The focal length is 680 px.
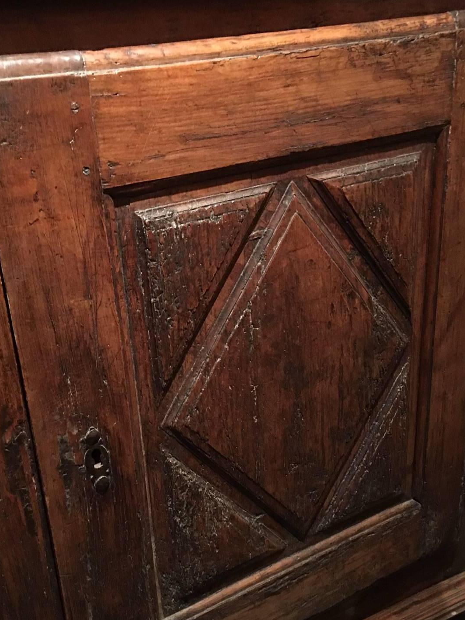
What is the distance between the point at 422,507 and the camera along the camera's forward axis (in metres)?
1.18

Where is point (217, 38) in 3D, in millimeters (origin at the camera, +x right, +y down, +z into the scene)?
(-16, -302, 750)

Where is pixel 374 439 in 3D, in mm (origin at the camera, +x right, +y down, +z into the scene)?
(228, 208, 1082)

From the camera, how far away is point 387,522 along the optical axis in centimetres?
114

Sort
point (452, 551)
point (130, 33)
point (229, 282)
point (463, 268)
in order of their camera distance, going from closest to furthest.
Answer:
point (130, 33)
point (229, 282)
point (463, 268)
point (452, 551)

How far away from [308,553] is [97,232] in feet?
2.13

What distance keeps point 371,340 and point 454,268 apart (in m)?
0.17

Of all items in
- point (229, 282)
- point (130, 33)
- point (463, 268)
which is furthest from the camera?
point (463, 268)

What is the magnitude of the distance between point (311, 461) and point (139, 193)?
0.50 metres

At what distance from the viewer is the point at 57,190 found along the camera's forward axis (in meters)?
0.71

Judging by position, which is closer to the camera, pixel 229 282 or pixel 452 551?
pixel 229 282

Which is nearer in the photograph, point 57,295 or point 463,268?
point 57,295

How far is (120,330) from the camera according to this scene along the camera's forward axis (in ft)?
2.64

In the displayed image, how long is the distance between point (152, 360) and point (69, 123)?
308 millimetres

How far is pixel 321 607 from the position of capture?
1.14 m

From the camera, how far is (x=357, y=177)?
0.89 meters

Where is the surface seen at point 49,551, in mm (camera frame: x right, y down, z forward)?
(-234, 309, 869)

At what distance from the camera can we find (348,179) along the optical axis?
2.89 feet

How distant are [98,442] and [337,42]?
562 millimetres

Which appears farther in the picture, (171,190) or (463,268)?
(463,268)

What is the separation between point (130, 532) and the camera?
2.98 ft

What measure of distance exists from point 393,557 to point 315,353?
1.52 feet

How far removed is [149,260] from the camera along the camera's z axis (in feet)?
2.61
